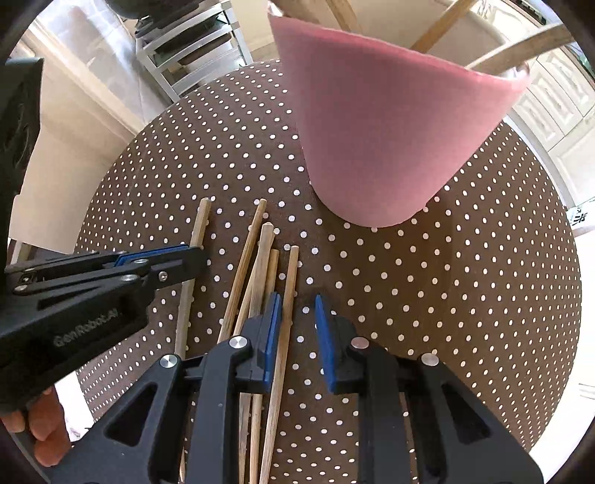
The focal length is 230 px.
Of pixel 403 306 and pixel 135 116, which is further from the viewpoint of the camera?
pixel 135 116

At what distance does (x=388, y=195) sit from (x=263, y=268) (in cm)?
7.2

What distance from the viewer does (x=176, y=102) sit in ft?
0.541

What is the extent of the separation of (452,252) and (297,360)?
105 mm

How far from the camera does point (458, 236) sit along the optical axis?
0.363 ft

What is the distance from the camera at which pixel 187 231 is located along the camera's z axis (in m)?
0.133

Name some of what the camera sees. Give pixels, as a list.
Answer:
- pink cup (391, 142)

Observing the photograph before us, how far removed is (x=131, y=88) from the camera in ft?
1.025

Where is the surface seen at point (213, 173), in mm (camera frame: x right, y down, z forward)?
(-55, -45, 139)

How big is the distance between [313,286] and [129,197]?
6.27 inches

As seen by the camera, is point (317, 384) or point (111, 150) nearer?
point (317, 384)

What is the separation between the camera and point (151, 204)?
0.468 feet

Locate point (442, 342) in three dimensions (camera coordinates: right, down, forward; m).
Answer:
(0.080, 0.056, 0.099)

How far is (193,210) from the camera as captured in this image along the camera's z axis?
136 millimetres

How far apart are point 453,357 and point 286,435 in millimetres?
106

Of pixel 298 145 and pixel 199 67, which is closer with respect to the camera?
pixel 298 145

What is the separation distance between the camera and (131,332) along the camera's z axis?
0.080 m

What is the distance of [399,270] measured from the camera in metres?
0.112
